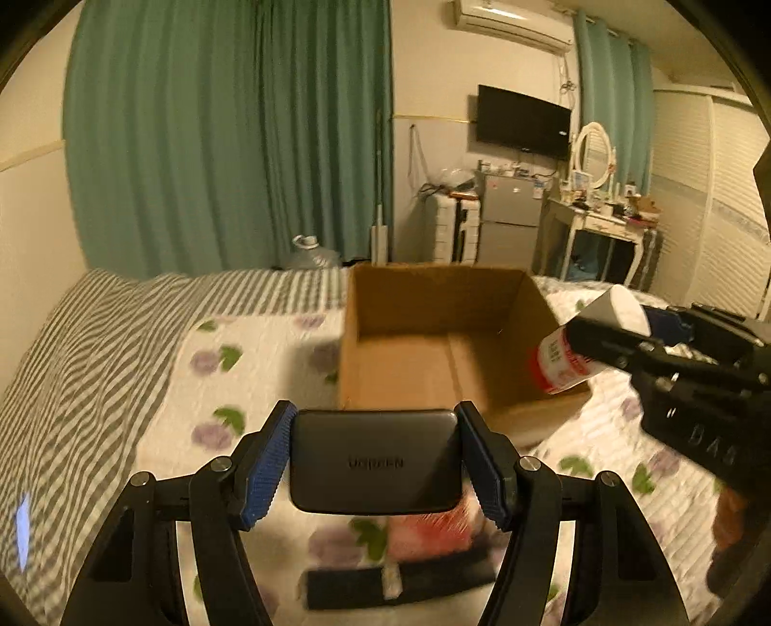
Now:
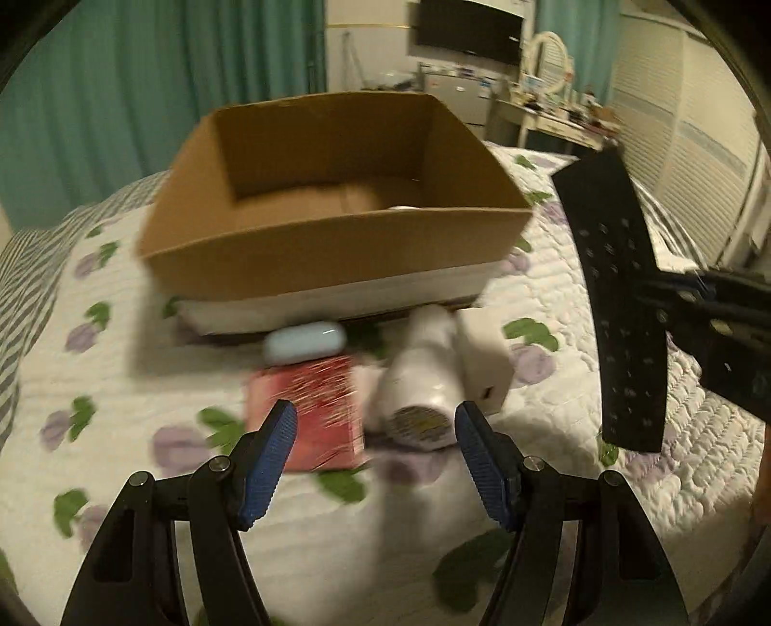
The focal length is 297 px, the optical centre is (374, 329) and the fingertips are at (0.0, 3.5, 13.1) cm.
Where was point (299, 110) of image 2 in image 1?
[423, 276]
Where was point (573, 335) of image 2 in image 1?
[606, 464]
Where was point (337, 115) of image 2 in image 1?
[450, 283]
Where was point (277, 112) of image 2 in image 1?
[406, 277]
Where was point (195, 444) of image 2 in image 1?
[347, 544]
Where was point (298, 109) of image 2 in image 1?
[422, 275]
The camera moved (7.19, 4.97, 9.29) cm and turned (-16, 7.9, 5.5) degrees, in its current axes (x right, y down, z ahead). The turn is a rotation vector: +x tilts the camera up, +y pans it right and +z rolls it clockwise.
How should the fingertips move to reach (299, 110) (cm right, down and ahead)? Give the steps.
Match in image 1: (423, 276)
Lens distortion: too large to triangulate
Estimated depth ≈ 21.1 cm
Right of the camera ≈ -6.9 cm
Down from the camera ≈ -20.2 cm
Offset = (right, down, depth) − fingertips = (-6.9, -20.2, 21.1) − (0.0, 3.5, 13.1) = (-6.9, -23.7, 8.0) cm
Between the fingers? no
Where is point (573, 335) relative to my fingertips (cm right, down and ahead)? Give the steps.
Match in image 1: (606, 464)
Lens distortion: too large to triangulate
Estimated depth ≈ 20.3 cm
Right of the camera ≈ 16.3 cm
Down from the camera ≈ 0.5 cm
Offset = (right, down, depth) − fingertips = (16.3, 0.5, 20.3) − (0.0, 3.5, 13.1) = (16.3, -3.0, 7.2) cm
Between the fingers? no
